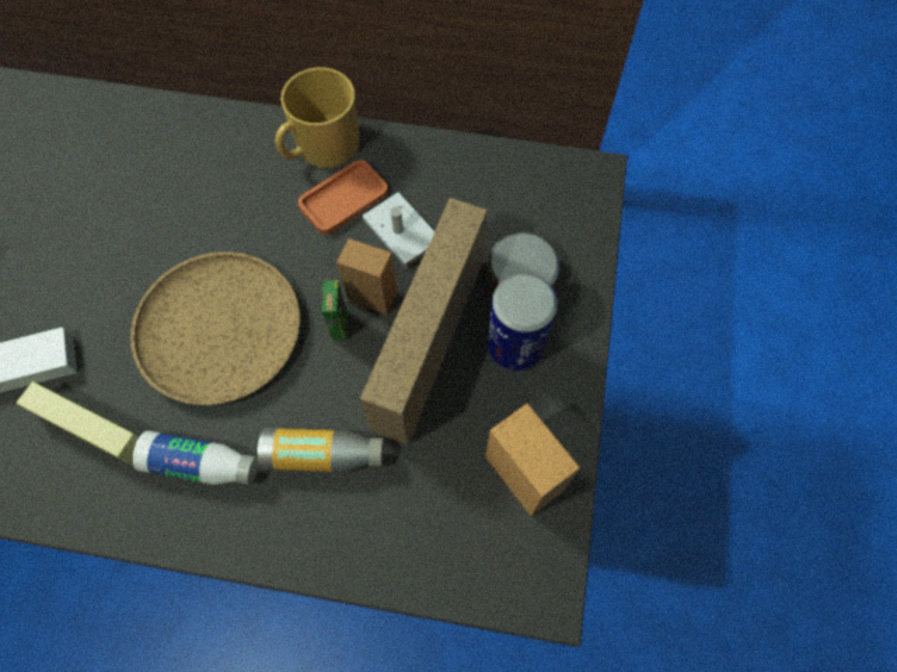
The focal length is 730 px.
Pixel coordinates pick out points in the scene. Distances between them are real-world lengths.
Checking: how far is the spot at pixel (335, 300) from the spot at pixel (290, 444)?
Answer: 16cm
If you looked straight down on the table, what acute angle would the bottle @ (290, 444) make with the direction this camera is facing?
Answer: 88°
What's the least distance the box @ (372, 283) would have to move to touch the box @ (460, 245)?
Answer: 4cm
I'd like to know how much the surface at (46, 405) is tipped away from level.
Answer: 0°
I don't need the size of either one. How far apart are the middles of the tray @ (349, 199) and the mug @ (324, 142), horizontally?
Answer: 10cm
